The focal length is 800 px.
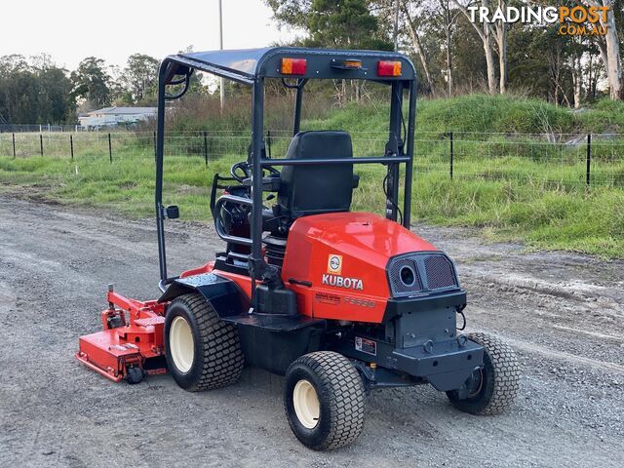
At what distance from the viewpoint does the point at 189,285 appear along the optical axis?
5.52 metres

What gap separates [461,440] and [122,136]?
2417 centimetres

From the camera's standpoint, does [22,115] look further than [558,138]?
Yes

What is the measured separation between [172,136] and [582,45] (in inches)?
818

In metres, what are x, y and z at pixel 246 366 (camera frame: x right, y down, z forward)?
(-0.49, 0.99, 5.98)

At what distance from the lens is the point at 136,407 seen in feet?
17.4

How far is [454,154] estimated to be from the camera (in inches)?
700

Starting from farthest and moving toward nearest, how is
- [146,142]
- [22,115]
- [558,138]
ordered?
[22,115], [146,142], [558,138]

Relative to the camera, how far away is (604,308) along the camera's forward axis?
7699 mm

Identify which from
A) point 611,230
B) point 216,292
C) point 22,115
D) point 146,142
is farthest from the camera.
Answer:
point 22,115

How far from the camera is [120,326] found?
650 cm

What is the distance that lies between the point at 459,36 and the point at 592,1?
16271mm

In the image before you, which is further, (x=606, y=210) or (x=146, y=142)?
(x=146, y=142)

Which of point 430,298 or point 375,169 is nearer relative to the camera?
point 430,298

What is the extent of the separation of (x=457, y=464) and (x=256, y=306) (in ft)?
5.27

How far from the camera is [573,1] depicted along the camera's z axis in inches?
1223

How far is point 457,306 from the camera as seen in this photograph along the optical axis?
4750 mm

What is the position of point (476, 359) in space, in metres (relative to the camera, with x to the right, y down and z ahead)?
(0.96, 0.73, 4.67)

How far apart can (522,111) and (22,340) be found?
656 inches

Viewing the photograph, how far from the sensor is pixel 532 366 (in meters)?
6.10

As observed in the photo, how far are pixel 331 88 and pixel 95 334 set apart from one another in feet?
105

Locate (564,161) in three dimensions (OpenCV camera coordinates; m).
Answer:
(5.07, -1.46, 15.99)

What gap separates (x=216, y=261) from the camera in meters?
5.84
